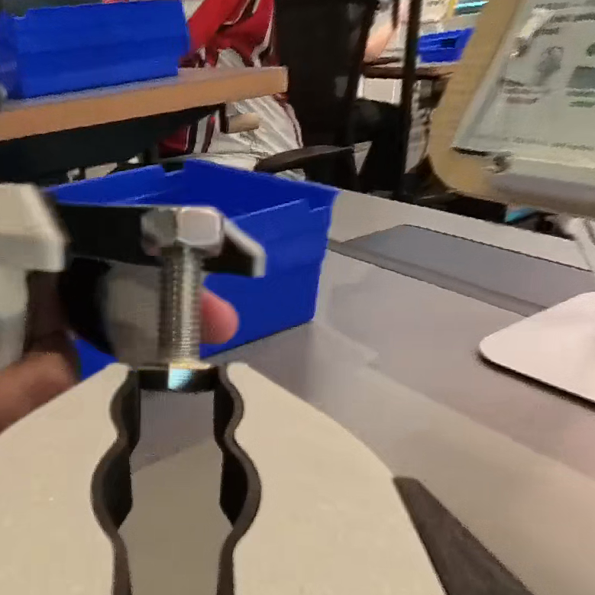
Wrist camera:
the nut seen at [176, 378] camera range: 4.8 inches
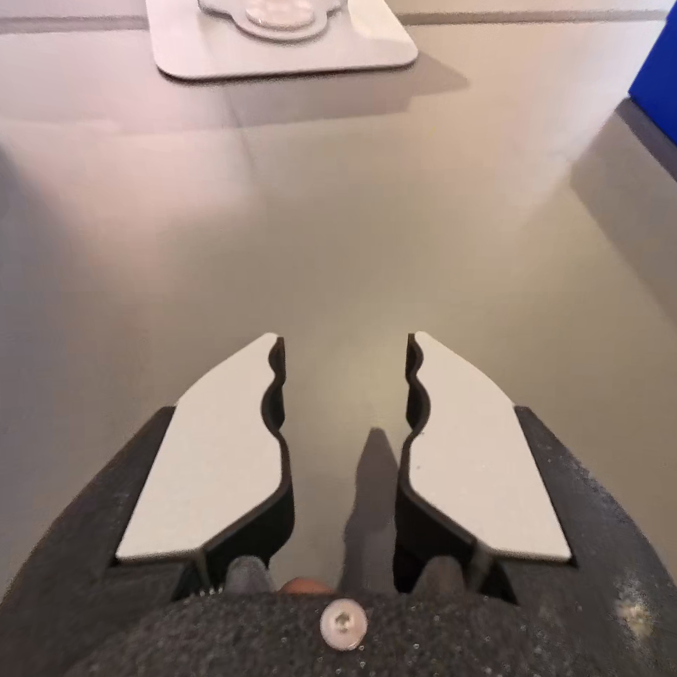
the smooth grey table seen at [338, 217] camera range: 9.6 inches
